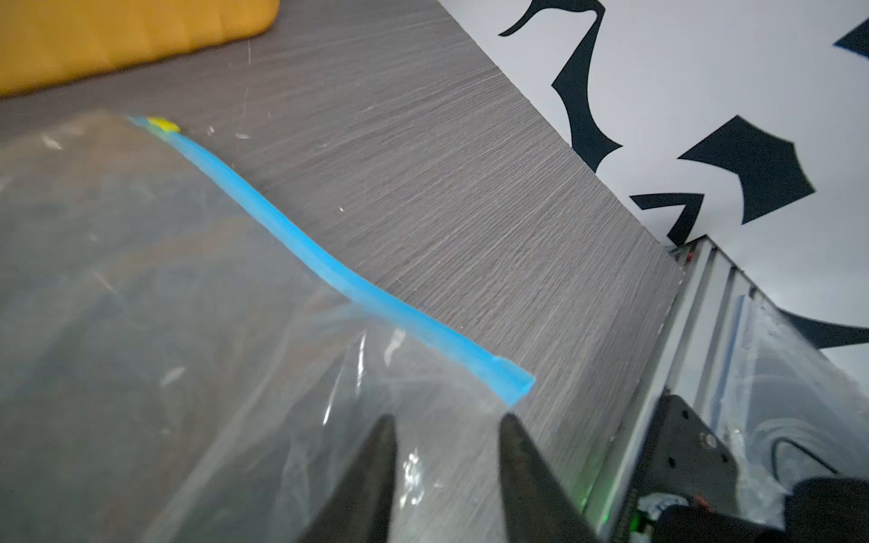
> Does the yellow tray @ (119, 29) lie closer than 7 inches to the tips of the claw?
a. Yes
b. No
b. No
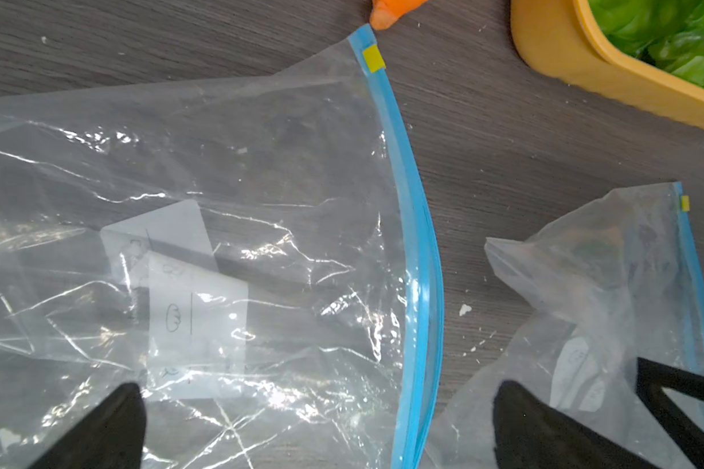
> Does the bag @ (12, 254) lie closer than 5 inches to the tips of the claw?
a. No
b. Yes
a. No
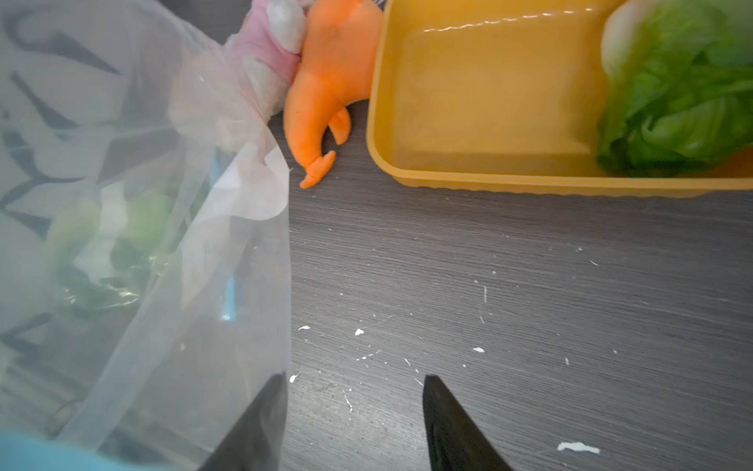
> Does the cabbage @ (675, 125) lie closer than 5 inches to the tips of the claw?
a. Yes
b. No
b. No
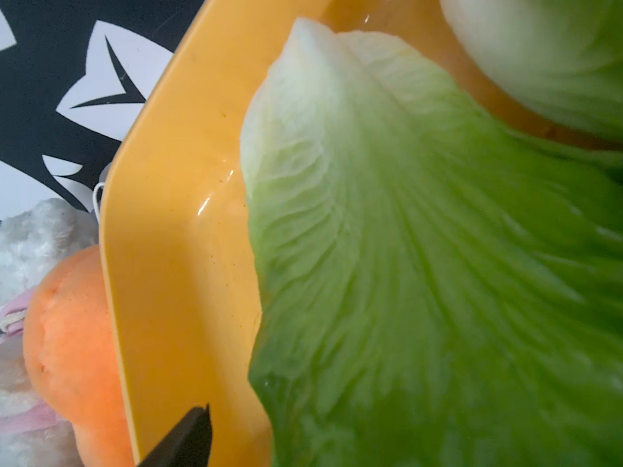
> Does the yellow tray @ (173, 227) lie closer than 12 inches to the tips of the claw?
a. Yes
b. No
a. Yes
